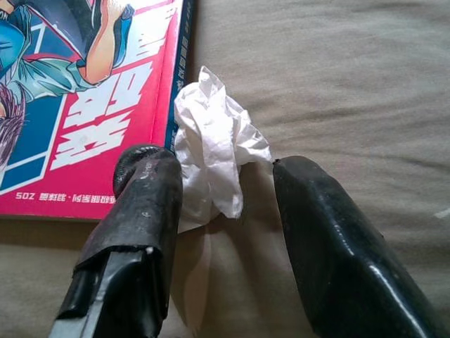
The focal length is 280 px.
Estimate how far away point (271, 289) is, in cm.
11.0
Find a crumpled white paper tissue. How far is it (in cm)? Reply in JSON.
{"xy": [210, 158], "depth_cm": 10.9}
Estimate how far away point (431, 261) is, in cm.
10.6
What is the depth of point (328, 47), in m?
0.134
